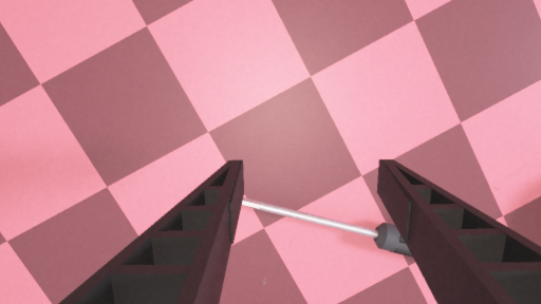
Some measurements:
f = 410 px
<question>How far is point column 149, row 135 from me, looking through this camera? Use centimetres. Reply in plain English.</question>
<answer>Looking through the camera, point column 149, row 135 is about 20.6 centimetres away.</answer>
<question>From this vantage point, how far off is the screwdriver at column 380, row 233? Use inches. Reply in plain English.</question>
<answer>The screwdriver at column 380, row 233 lies at roughly 8.2 inches from the camera.</answer>
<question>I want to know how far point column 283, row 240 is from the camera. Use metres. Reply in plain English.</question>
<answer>Along the camera's viewing axis, point column 283, row 240 is 0.219 metres out.</answer>
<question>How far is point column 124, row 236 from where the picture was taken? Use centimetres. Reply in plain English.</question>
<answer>The estimated depth of point column 124, row 236 from the camera is 21.6 centimetres.</answer>
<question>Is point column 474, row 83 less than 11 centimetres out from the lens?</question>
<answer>no</answer>
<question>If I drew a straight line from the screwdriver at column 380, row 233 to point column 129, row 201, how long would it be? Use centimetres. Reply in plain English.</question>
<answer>The 3D distance between the screwdriver at column 380, row 233 and point column 129, row 201 comes to 13.0 centimetres.</answer>
